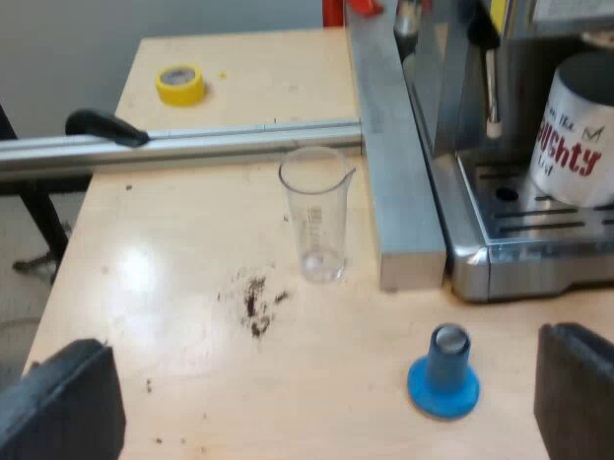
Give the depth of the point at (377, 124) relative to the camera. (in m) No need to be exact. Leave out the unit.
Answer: 0.58
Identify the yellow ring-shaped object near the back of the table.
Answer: It is a roll of yellow tape.
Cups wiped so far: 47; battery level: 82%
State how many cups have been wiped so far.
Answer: 47 cups
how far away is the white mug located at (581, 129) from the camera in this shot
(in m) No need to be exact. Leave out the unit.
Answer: 0.43
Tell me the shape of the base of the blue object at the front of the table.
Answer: Round, like a flat disc
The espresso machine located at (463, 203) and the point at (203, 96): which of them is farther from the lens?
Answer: point at (203, 96)
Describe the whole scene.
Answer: A light-coloured tabletop holds a clear measuring cup, a blue object with a round base, a roll of yellow tape and a small spill of dark grounds. Metal bars cross the table, and a steel espresso machine with a white mug on it stands at the right. Two dark gripper fingers show at the lower edges of the view.
